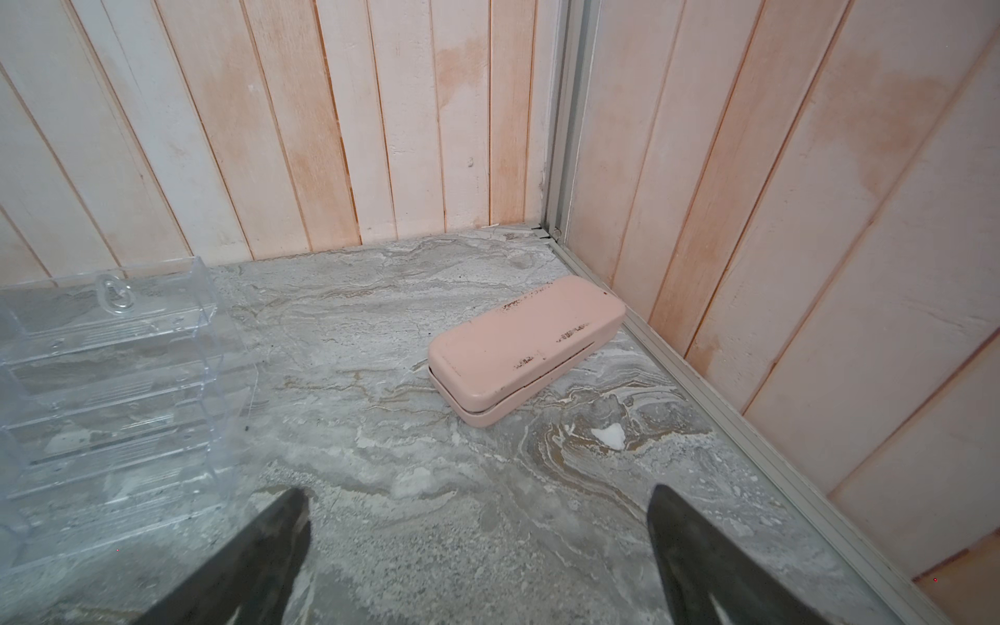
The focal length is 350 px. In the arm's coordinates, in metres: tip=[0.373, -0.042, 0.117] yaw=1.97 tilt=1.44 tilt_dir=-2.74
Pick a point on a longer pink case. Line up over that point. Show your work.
Longer pink case: pixel (526, 347)
Spot straight below the gripper: below the picture
Error right in the picture ~ 0.032 m
Error up in the picture ~ 0.157 m
Picture right, in the arm's axes = (cos(yaw), sin(yaw)) = (cos(1.97), sin(1.97)) = (-0.389, 0.921)
Picture up, in the arm's axes = (-sin(yaw), cos(yaw)) = (-0.921, -0.389)
Move = error right * picture right + error up * picture up = 0.032 * (-0.389, 0.921) + 0.157 * (-0.921, -0.389) = (-0.157, -0.032) m
Target = tip + move = (0.373, -0.042) + (-0.157, -0.032) = (0.216, -0.074) m
Length of the move = sqrt((-0.157)**2 + (-0.032)**2) = 0.160 m
Lined up before moving (within 0.02 m)? 0.160 >= 0.02, so no
